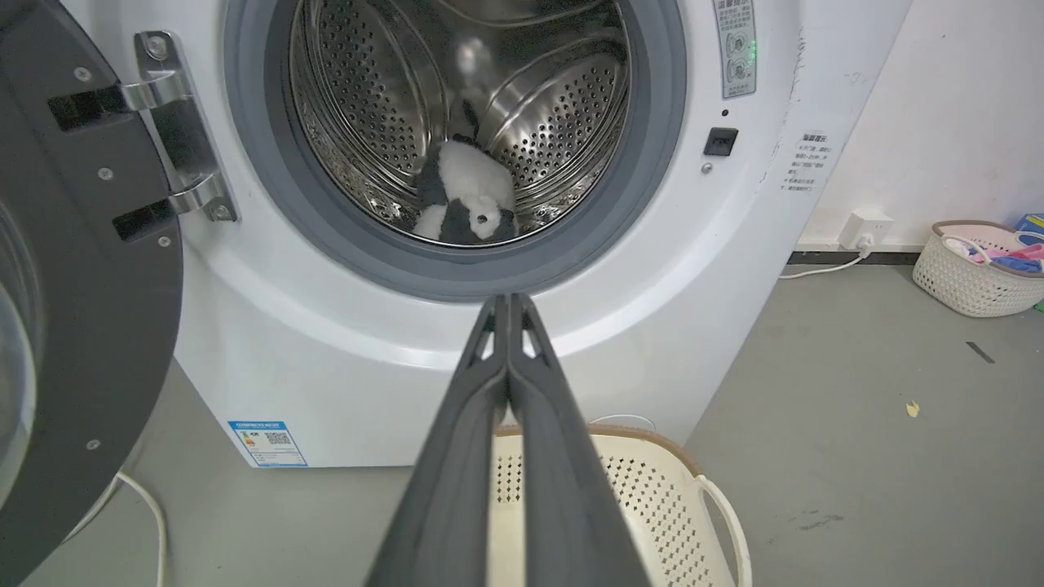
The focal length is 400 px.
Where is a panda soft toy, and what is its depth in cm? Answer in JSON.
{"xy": [466, 190], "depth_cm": 55.3}
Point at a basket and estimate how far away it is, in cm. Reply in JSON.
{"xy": [661, 486], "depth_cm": 47.0}
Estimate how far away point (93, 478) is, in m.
0.276
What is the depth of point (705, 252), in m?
0.362
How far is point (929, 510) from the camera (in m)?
0.546
